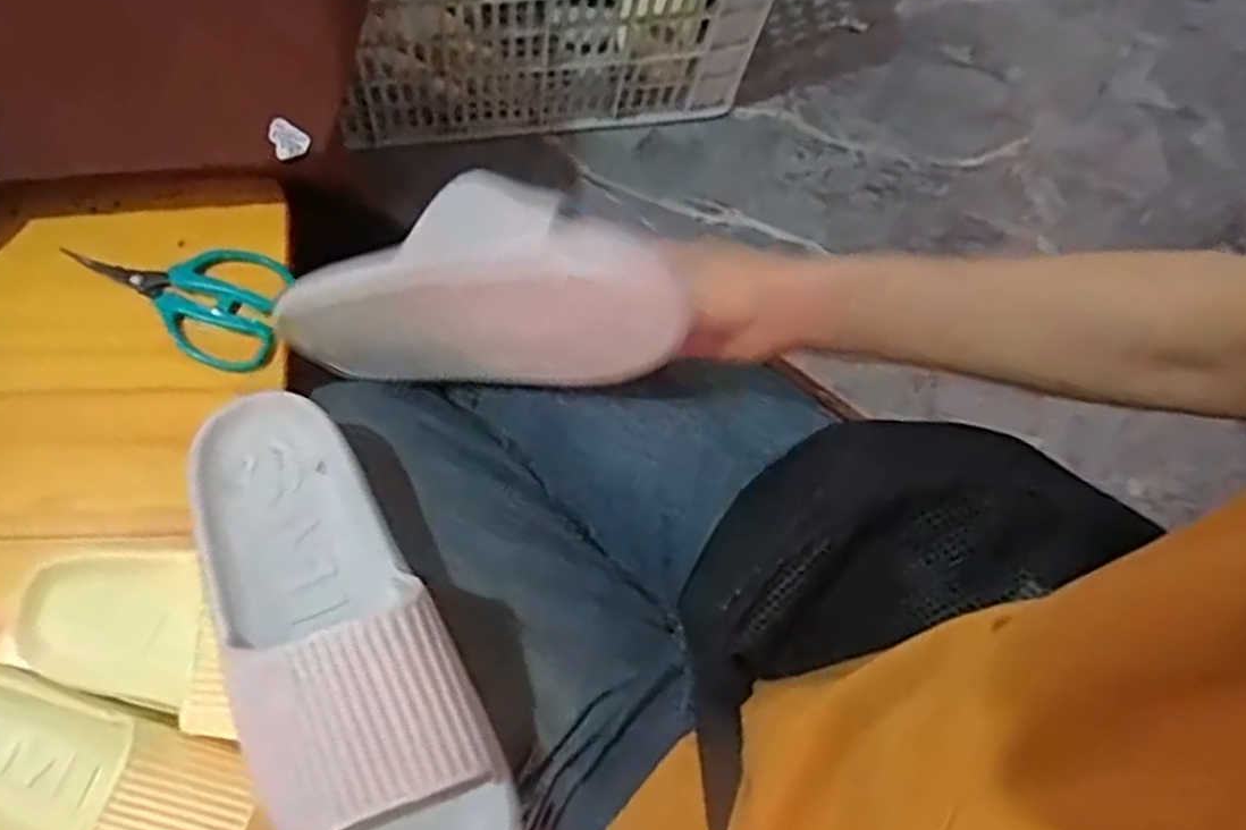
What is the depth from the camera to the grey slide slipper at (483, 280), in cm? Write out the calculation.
Edge pixels: (273, 309), (690, 325)
Real size across the line of sight: about 24.4 cm
Size in the image = sqrt((690 - 273)^2 + (325 - 309)^2) = 417 px
Focal length: about 900 px
Depth = focal length * real size / size in the image = 900 * 24.4 / 417 = 52.7 cm
